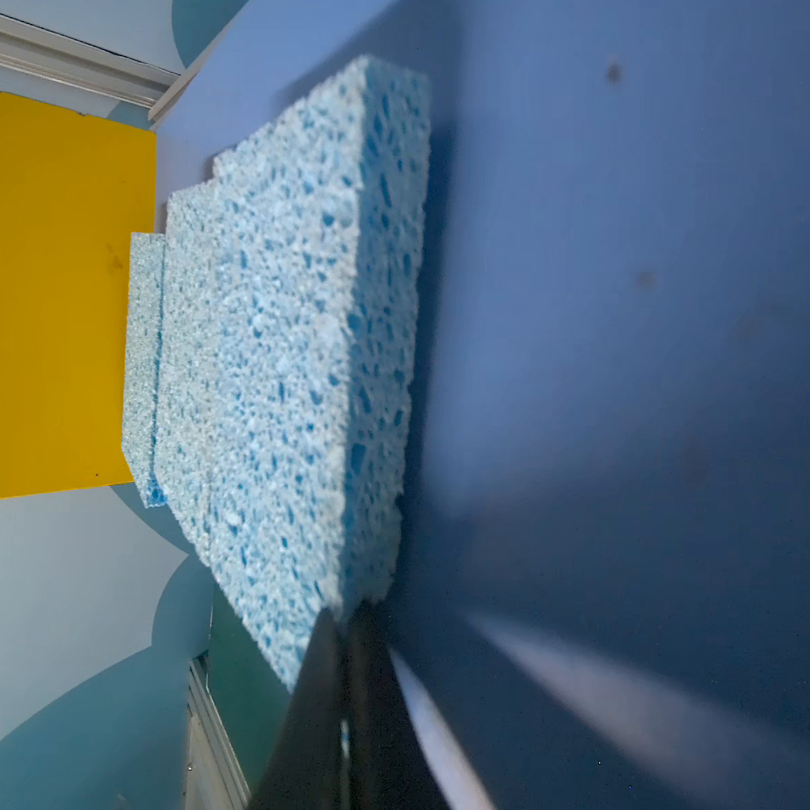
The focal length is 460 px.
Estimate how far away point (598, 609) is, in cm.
6.3
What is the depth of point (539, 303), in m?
0.068
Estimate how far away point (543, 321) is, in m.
0.067
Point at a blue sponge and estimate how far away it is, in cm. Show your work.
Pixel: (298, 236)
Opposite edges: (266, 659), (303, 98)
Apparent span = √((303 - 266)² + (659 - 98)²) = 562 px
Actual span ≈ 11.2 cm
Distance = focal length · actual span / apparent span = 460 · 11.2 / 562 = 9.2 cm
